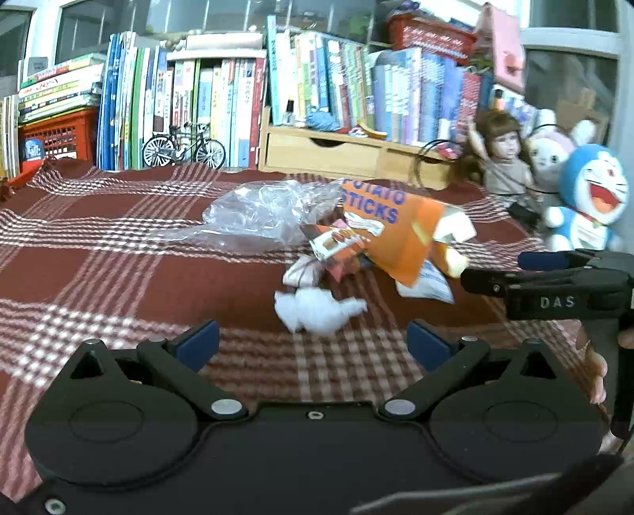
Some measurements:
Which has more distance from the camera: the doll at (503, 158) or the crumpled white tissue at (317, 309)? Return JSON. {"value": "doll"}
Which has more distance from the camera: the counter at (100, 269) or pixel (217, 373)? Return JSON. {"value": "counter at (100, 269)"}
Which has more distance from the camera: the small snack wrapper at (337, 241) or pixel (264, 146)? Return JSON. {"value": "pixel (264, 146)"}
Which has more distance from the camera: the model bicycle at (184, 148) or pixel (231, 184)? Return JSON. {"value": "model bicycle at (184, 148)"}
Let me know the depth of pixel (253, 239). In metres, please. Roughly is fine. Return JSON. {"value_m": 0.26}
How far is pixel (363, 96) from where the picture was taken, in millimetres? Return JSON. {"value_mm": 583}
